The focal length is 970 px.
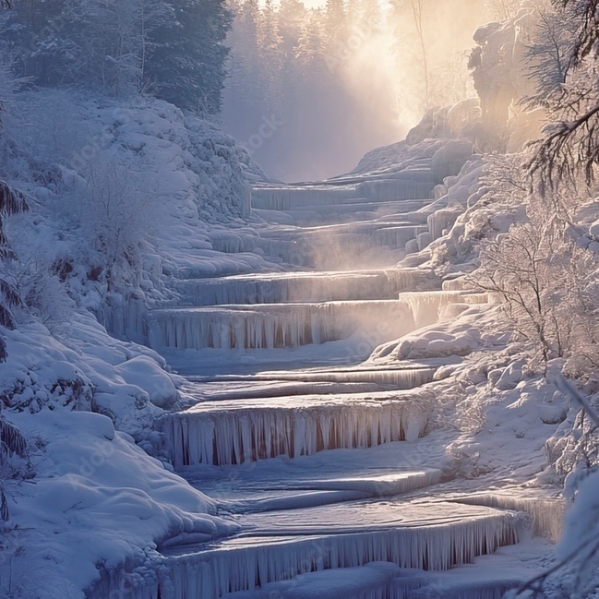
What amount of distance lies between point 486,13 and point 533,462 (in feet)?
159

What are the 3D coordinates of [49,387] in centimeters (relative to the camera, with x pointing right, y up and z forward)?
(-383, -134, 1492)

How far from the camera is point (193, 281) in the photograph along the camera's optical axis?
26.2 meters

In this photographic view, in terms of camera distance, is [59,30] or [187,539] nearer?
[187,539]

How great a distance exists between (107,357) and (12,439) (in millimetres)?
8935

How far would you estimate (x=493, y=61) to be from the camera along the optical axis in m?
37.8

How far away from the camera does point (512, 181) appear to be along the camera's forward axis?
23.4 meters

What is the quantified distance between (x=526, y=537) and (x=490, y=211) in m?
12.3

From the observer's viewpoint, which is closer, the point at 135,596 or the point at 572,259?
the point at 135,596

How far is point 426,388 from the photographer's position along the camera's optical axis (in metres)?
18.6

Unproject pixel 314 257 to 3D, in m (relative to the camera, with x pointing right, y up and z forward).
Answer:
(0.47, 1.33, 30.59)

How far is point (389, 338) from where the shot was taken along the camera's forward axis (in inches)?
903

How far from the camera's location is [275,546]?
41.7ft

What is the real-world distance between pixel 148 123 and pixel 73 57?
543cm

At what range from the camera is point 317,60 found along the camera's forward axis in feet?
254

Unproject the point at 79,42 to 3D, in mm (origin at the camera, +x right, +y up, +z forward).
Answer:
(-9208, 10755, 41151)

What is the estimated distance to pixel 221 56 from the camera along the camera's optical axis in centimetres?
4555

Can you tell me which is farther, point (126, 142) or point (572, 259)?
point (126, 142)

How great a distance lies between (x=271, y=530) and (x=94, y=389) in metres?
4.72

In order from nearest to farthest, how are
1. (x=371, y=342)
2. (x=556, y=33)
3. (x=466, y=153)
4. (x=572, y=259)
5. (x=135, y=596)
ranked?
(x=135, y=596) → (x=572, y=259) → (x=371, y=342) → (x=556, y=33) → (x=466, y=153)

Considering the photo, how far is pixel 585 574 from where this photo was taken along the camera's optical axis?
84.2 inches

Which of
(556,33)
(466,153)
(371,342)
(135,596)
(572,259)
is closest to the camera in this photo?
(135,596)

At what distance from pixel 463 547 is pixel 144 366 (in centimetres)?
736
